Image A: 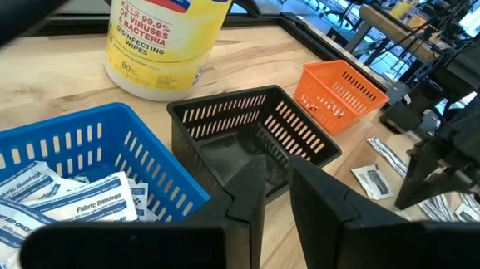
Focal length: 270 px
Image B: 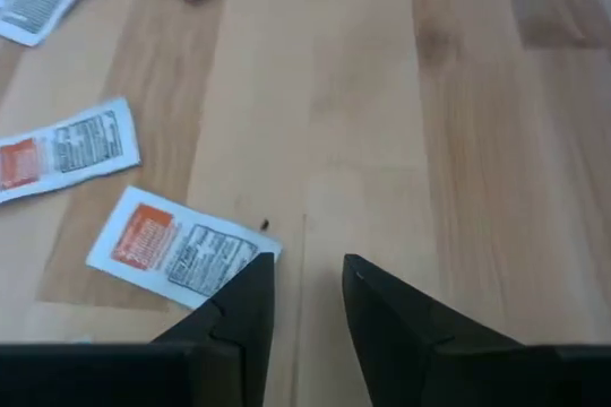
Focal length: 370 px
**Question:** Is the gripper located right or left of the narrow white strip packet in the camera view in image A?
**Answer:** right

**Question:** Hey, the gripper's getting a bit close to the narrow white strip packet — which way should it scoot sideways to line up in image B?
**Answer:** left

